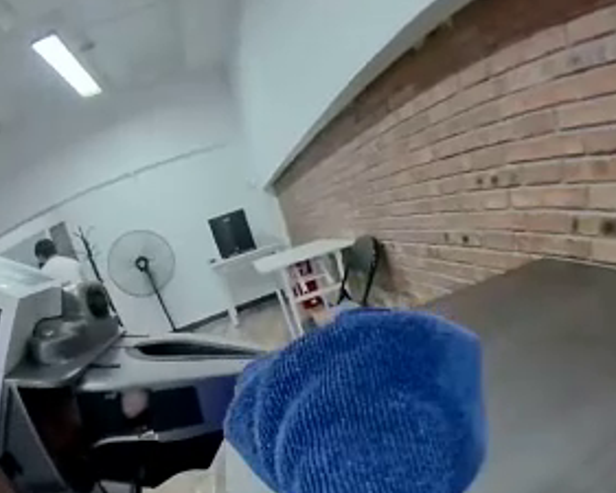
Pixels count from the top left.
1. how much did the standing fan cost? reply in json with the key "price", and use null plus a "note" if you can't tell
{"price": null, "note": "can't tell the fan's price from the photo"}
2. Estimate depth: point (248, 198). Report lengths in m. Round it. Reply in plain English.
The distance between the lens and point (248, 198) is 4.3 m.
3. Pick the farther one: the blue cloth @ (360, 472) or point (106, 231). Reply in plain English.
Between the blue cloth @ (360, 472) and point (106, 231), the one lying at greater depth is point (106, 231).
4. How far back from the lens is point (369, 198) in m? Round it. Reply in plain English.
The distance between the camera and point (369, 198) comes out to 1.7 m.
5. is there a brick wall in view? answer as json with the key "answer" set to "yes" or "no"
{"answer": "yes"}
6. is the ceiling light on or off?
switched on
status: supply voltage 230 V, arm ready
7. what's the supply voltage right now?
the supply voltage is 230 V.
